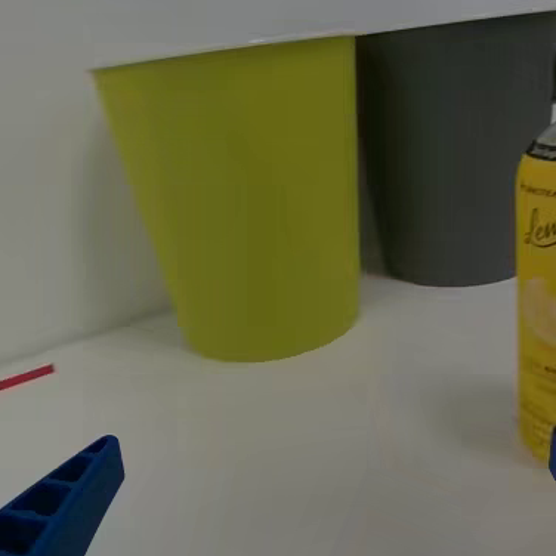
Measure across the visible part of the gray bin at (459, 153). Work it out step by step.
Actual span ≈ 22.6 cm
Opposite edges: (459, 22), (459, 286)
Span in the image = 286 - 22 = 264 px
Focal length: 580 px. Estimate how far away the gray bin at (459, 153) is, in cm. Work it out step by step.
Distance from the camera = focal length × actual span / span in the image = 580 × 22.6 / 264 = 49.7 cm
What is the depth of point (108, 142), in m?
0.506
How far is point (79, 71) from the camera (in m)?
0.479
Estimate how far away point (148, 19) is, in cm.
49.6
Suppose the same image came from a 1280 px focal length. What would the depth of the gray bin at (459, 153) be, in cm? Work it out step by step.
Distance from the camera = focal length × actual span / span in the image = 1280 × 22.6 / 264 = 109.6 cm
